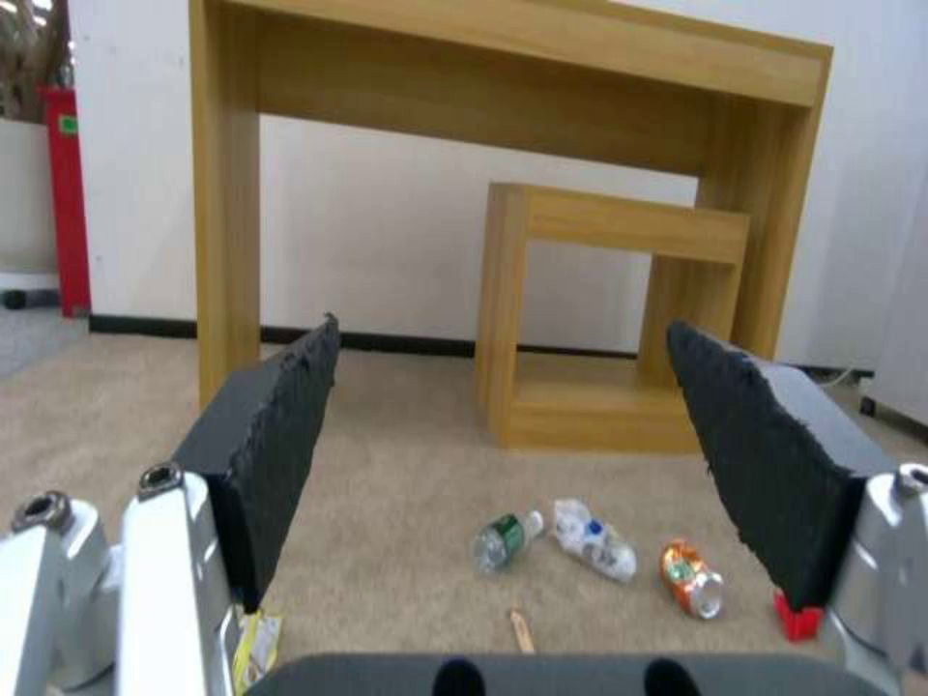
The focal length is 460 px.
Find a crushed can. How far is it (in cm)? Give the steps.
Location: (694, 583)
Edges: (675, 596), (707, 565)
Size in pixels = sqrt((707 - 675)^2 + (596 - 565)^2) = 45 px
Real size: about 6.9 cm
Depth = focal length * real size / size in pixels = 460 * 6.9 / 45 = 70.5 cm
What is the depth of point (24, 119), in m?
1.581
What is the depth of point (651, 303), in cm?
147.2
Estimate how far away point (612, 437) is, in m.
1.160
